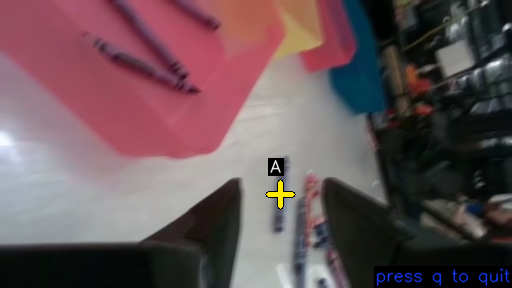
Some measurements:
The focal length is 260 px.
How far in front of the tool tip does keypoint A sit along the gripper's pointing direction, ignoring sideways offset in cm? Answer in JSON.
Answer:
{"result_cm": 16.9}
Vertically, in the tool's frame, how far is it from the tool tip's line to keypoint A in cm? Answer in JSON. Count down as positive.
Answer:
{"down_cm": 10.1}
